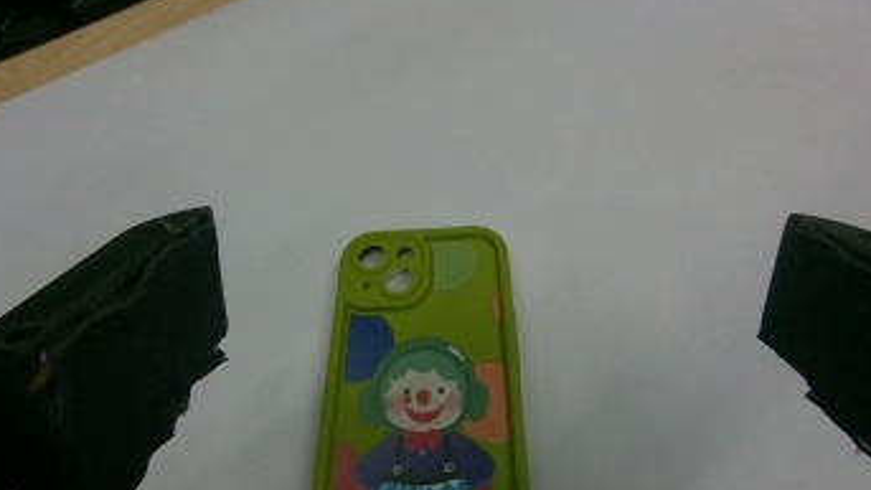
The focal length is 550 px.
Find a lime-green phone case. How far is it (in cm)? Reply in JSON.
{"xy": [420, 430], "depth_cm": 19.9}
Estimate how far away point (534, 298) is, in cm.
24.2
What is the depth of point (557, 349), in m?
0.23
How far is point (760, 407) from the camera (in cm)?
20.5
